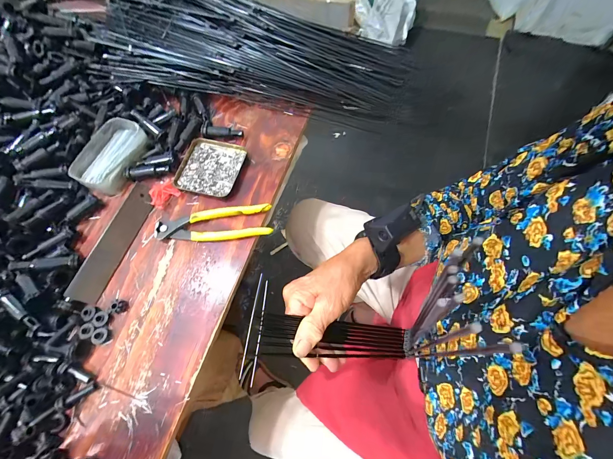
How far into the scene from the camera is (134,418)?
11.90 inches

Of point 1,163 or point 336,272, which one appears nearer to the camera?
point 336,272

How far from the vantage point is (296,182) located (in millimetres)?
1330

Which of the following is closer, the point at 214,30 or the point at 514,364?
the point at 514,364

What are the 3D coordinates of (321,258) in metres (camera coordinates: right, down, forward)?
(0.031, 0.060, 0.550)

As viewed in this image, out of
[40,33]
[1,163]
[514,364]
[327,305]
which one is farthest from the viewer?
[40,33]

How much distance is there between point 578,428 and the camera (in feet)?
0.483

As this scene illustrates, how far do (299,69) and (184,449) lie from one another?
121.4 cm

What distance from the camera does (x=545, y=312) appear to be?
182 mm

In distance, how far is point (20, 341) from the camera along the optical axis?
0.321 metres

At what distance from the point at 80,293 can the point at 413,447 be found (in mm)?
510

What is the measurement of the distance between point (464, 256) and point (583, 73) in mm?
1619

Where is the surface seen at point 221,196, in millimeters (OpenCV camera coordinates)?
(-131, -51, 403)

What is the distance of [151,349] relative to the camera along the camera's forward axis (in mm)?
331

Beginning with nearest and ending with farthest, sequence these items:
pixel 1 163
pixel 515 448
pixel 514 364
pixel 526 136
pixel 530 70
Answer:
pixel 515 448 → pixel 514 364 → pixel 1 163 → pixel 530 70 → pixel 526 136

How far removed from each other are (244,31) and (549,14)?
1.864m

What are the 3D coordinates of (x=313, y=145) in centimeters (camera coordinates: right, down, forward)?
(3.2, -40.7, 126.7)

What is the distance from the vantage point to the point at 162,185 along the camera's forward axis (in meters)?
0.403

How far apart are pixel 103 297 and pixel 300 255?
351 mm

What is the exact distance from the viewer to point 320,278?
281 millimetres

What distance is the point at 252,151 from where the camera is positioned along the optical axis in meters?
0.431

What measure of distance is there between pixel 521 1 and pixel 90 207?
6.985ft

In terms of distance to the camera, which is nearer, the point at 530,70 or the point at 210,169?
the point at 210,169
